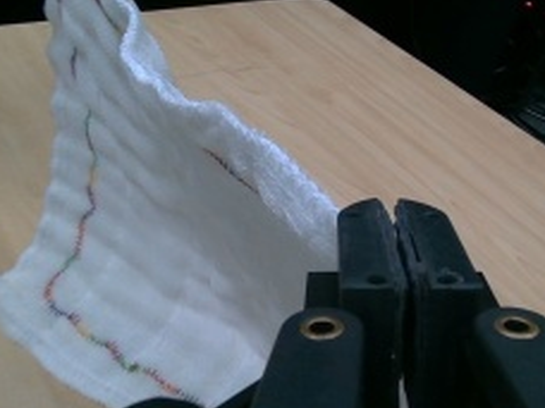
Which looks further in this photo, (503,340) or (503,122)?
(503,122)

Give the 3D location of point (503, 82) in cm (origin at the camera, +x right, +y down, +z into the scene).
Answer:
(88.1, -46.7, 188.2)

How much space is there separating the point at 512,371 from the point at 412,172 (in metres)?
0.434

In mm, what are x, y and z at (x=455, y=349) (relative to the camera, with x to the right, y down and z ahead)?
(27, 22, 73)

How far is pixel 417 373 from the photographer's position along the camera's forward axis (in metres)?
0.076

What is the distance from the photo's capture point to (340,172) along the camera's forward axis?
1.514 ft

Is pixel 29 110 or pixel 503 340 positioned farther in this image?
pixel 29 110

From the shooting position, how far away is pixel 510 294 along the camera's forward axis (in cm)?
37.7

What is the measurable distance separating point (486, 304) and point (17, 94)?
0.494 meters

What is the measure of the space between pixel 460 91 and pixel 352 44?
0.501 ft

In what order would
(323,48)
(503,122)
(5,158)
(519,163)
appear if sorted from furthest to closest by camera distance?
(323,48), (503,122), (519,163), (5,158)

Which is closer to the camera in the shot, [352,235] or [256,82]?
[352,235]

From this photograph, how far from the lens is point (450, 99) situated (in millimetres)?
596

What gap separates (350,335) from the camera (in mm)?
67

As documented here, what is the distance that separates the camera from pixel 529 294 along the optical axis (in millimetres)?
379

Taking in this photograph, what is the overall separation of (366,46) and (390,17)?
887mm

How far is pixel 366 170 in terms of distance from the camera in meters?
0.469

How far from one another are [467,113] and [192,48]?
0.319m

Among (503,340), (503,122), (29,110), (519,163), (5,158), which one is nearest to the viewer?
(503,340)

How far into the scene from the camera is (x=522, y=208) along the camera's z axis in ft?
1.499

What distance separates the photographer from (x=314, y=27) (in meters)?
0.684

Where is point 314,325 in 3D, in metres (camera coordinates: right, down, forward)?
(0.006, 0.016, 0.070)

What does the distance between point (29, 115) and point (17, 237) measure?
14.3 cm
